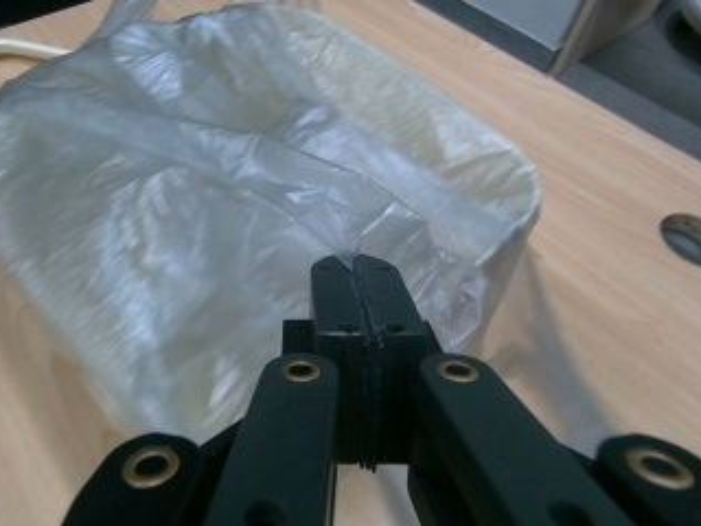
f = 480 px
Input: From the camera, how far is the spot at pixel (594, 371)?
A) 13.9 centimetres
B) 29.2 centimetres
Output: B
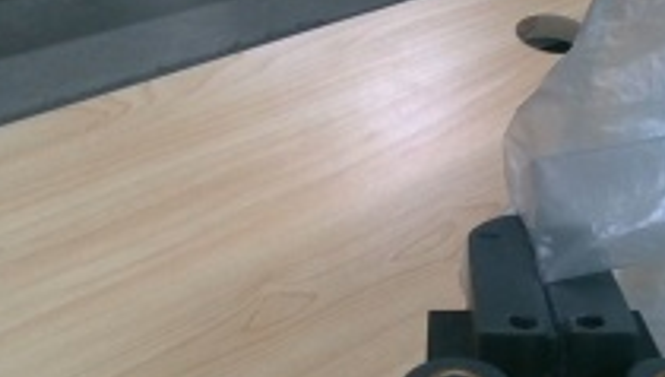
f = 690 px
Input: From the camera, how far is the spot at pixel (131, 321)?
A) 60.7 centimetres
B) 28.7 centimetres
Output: B
